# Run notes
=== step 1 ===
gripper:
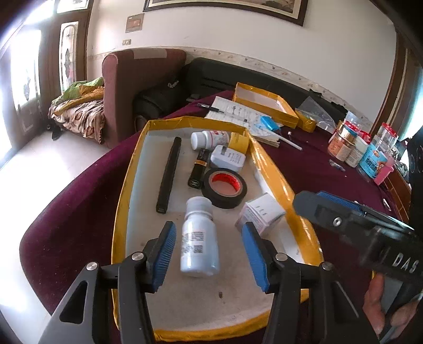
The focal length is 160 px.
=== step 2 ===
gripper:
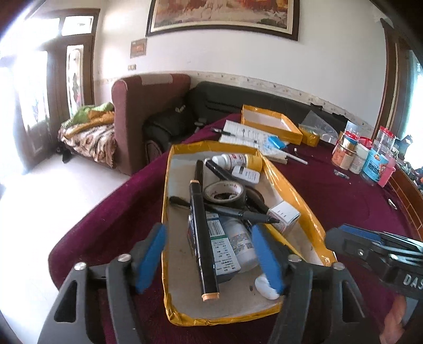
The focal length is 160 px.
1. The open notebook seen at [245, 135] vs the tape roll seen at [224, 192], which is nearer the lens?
the tape roll
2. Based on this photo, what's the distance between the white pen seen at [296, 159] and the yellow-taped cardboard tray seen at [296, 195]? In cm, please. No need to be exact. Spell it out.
twenty-five centimetres
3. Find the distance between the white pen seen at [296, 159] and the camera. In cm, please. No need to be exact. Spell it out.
forty-two centimetres
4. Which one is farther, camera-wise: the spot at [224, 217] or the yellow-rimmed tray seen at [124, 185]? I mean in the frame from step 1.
the spot at [224, 217]
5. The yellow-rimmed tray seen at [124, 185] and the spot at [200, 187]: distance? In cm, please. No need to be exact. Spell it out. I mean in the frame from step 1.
ten centimetres
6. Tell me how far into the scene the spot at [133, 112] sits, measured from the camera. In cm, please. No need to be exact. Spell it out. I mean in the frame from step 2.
one hundred ten centimetres
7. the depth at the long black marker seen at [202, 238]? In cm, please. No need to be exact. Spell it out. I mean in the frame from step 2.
fourteen centimetres
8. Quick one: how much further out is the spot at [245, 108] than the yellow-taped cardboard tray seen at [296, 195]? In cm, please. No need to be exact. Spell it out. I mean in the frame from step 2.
fifty-two centimetres
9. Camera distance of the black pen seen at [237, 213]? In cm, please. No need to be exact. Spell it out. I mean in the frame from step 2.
sixteen centimetres
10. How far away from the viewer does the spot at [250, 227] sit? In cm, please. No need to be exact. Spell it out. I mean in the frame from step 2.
eighteen centimetres
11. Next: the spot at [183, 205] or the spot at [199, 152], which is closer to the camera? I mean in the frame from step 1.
the spot at [183, 205]
